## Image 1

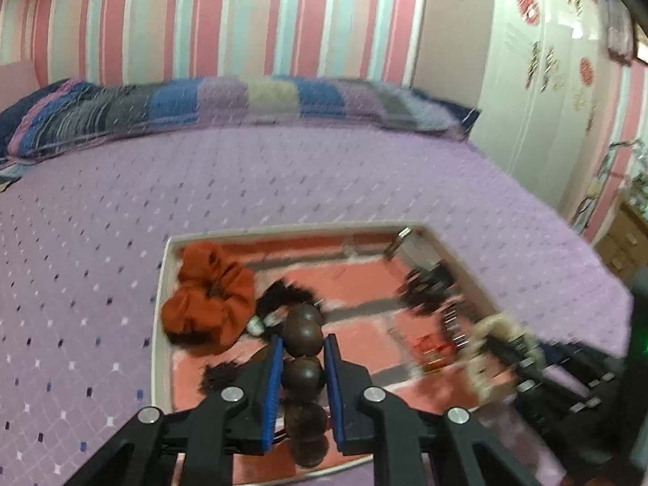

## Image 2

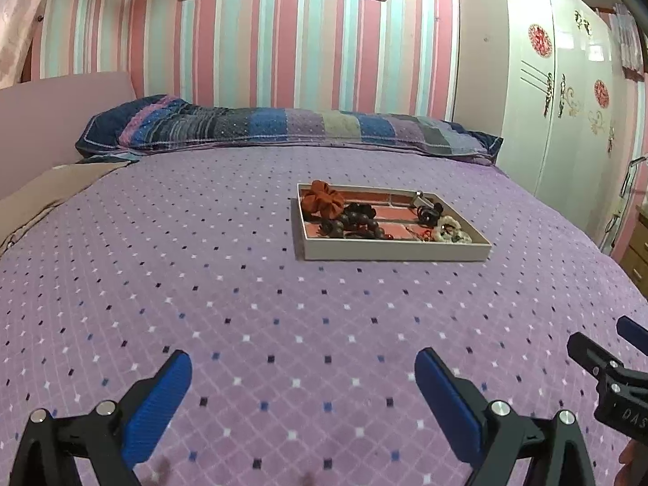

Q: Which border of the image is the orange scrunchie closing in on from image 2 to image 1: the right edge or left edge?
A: Left edge
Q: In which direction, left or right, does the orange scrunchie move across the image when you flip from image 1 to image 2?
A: Right
